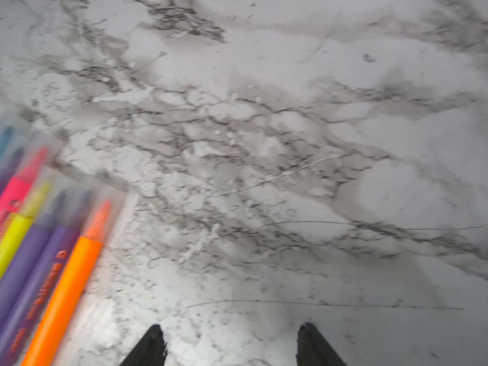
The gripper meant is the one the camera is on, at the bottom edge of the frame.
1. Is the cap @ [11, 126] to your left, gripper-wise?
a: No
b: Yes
b
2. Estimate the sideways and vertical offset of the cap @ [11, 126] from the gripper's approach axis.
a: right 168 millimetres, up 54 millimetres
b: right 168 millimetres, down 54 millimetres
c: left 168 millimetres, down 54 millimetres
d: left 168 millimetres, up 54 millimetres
d
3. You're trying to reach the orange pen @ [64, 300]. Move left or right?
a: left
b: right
a
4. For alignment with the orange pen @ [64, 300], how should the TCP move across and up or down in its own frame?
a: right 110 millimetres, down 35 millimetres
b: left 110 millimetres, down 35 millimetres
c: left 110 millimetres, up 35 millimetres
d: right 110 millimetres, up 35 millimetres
b
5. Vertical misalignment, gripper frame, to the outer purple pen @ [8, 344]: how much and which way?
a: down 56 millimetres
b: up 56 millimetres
a
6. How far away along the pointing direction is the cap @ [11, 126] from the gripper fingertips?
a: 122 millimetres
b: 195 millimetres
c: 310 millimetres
a
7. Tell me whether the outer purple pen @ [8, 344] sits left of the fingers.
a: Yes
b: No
a
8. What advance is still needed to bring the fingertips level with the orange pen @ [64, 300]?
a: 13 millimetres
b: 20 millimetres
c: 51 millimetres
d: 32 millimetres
c
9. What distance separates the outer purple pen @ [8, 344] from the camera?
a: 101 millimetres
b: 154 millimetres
b
